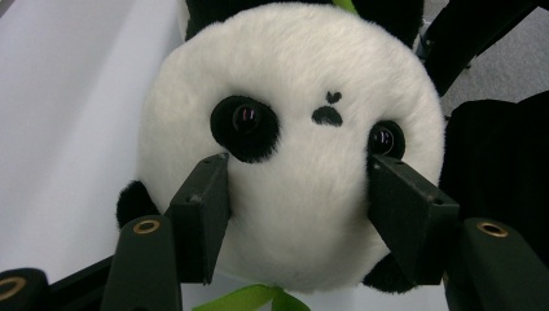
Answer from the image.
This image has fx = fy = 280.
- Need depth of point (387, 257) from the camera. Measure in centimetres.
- Depth: 10.3 centimetres.
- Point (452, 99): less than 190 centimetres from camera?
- yes
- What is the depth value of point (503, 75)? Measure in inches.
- About 50.0 inches from the camera.
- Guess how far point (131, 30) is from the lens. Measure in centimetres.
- Point (131, 30) sits about 22.6 centimetres away.
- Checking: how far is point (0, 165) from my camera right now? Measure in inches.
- I'd say 6.6 inches.
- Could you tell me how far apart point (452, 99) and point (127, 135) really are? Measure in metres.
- Looks like 1.304 metres.
